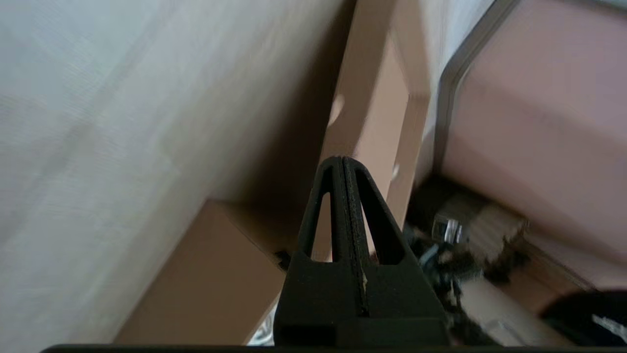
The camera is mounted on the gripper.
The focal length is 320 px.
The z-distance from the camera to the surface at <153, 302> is 30.1 cm.
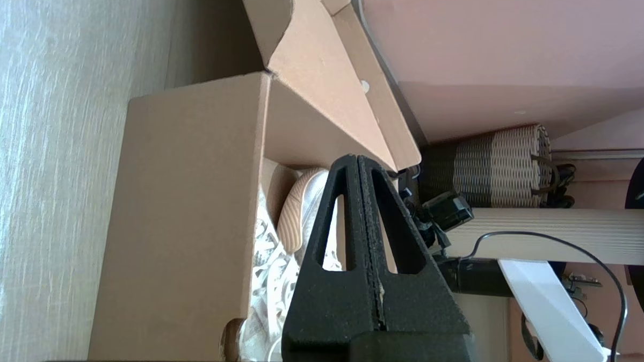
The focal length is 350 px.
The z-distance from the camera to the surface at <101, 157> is 23.7 cm.
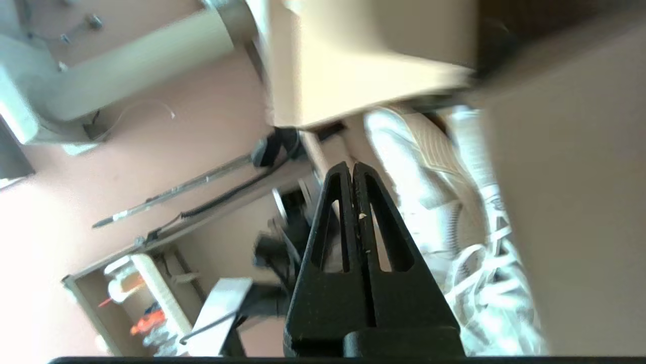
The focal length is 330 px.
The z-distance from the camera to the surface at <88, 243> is 140.9 cm.
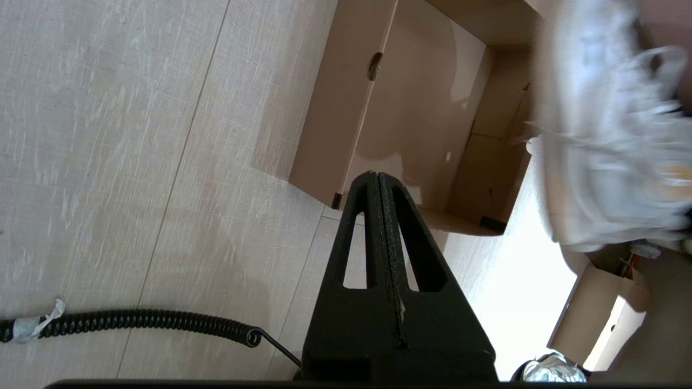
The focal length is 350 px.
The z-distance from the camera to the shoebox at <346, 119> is 37.0 cm.
